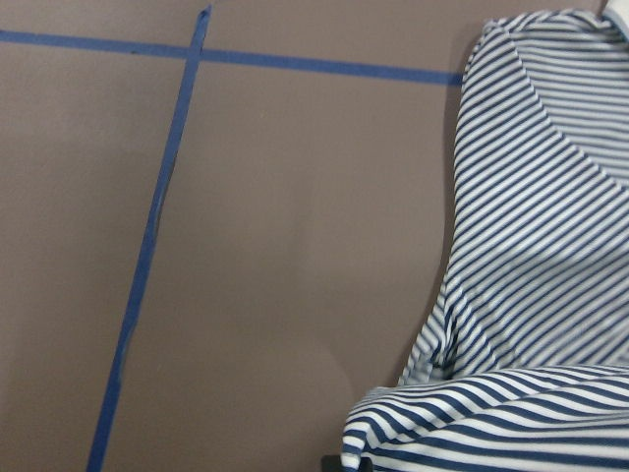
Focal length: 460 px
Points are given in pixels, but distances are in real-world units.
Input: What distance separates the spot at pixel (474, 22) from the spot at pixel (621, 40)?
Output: 3.9 inches
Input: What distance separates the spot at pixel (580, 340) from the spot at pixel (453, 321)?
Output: 3.0 inches
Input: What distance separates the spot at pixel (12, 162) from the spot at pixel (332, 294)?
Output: 10.1 inches
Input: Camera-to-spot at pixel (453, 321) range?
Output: 11.1 inches
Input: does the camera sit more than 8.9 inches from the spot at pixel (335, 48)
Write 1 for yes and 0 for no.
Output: 1
